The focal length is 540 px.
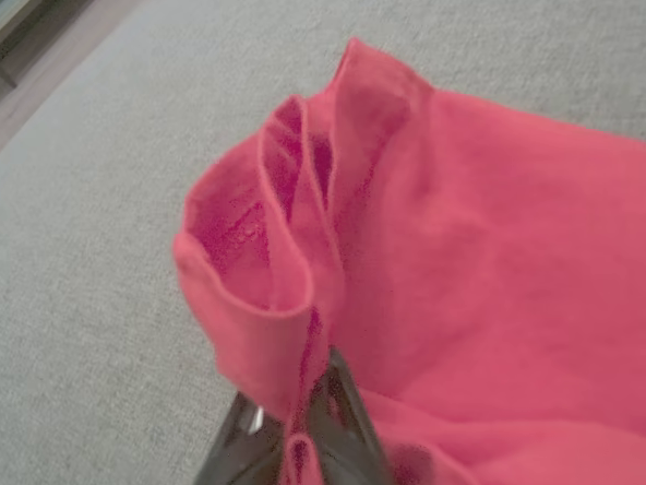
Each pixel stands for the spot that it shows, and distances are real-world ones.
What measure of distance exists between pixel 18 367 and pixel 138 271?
0.075 m

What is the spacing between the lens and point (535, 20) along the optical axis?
210 mm

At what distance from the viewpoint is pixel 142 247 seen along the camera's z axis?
0.769ft

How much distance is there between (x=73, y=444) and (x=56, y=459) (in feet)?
0.034

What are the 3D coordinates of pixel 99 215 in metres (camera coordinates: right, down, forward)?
(-0.112, -0.014, 0.268)

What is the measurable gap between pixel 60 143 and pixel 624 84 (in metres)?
0.325

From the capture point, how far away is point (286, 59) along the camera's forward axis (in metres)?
0.278

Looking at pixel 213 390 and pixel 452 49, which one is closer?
pixel 213 390

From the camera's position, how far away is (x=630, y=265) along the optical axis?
12.0 cm

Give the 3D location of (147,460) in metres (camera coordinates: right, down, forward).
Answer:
(-0.058, 0.072, 0.166)

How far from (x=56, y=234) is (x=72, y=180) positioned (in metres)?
0.044

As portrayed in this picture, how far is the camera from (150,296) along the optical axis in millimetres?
211

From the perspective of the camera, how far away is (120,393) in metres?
0.189

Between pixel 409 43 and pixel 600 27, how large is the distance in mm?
73

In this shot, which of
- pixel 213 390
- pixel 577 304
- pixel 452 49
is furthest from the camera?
pixel 452 49

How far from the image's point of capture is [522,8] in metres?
0.218

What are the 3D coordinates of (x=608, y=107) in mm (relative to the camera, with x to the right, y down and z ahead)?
(83, -39, 168)

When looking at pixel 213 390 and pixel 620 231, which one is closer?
pixel 620 231

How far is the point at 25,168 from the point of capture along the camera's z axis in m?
0.364

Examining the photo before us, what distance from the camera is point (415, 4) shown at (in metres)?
0.256

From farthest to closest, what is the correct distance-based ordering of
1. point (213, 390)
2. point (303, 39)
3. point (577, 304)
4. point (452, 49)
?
point (303, 39)
point (452, 49)
point (213, 390)
point (577, 304)

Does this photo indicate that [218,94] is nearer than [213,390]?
No

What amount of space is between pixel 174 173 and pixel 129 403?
0.384 ft
